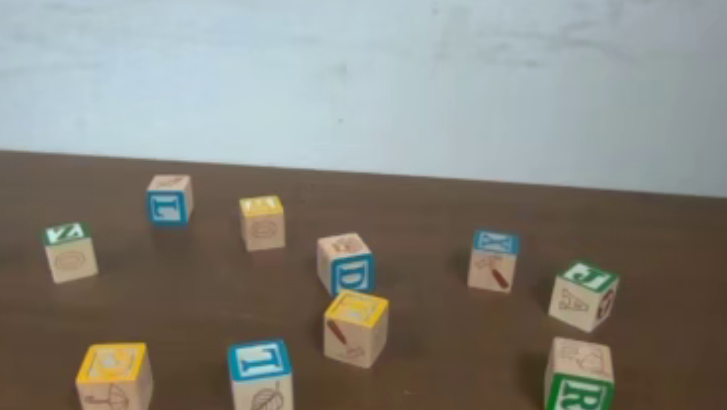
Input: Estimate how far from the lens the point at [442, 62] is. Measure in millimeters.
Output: 589 mm, roughly.
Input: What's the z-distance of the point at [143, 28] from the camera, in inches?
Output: Its depth is about 23.6 in.
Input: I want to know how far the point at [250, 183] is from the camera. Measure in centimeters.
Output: Close to 61.5 cm.
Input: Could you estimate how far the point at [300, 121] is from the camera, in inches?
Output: That's 24.7 in.
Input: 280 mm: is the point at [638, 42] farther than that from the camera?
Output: yes
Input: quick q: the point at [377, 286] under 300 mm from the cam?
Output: no
